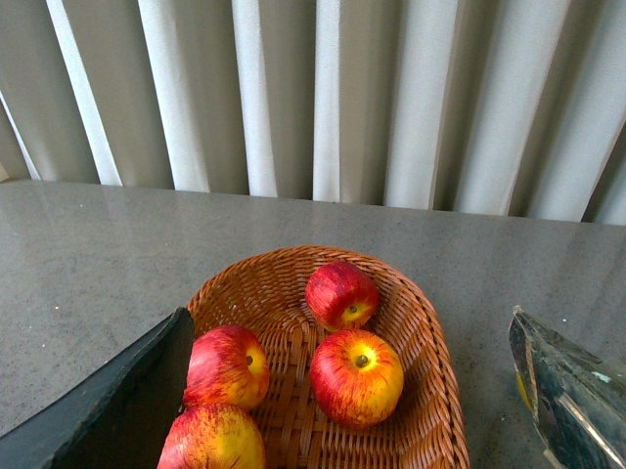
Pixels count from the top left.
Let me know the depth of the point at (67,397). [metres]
Approximately 0.067 m.
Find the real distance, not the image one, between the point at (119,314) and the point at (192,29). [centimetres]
Estimated: 41.9 cm.
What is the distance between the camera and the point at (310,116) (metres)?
The point at (310,116) sits about 0.662 m away.
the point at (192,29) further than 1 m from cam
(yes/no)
No
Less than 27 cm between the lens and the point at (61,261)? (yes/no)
No
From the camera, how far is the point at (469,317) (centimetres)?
I'd say 45.2 cm.
